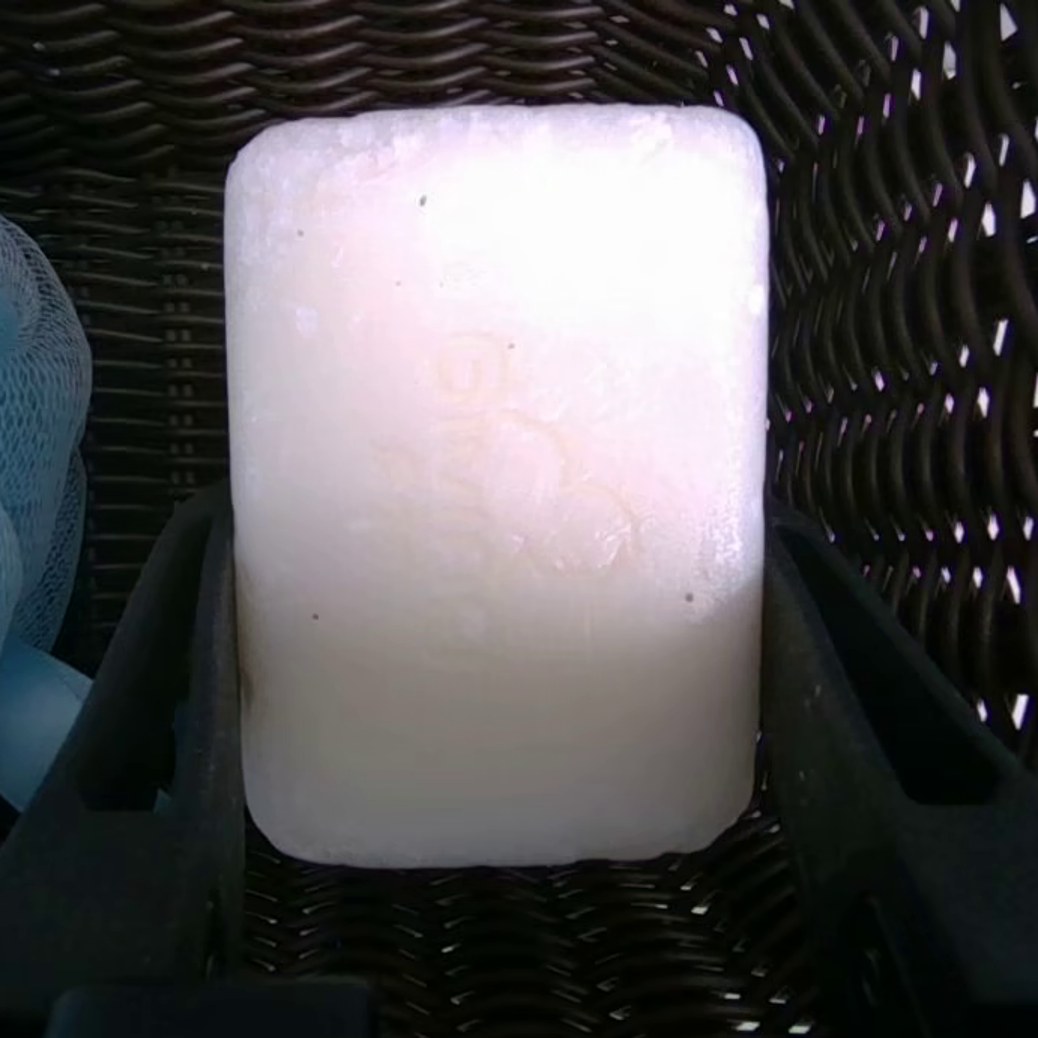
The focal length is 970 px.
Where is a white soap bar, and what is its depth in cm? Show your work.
Position in the image: (497, 260)
Opposite edges: (493, 107), (506, 862)
Apparent size = √((506 - 493)² + (862 - 107)²) = 755 px
Actual size ≈ 8.7 cm
Depth = focal length × actual size / apparent size = 970 × 8.7 / 755 = 11.2 cm
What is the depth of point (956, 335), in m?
0.128
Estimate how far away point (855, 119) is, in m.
0.146
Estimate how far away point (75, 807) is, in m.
0.084
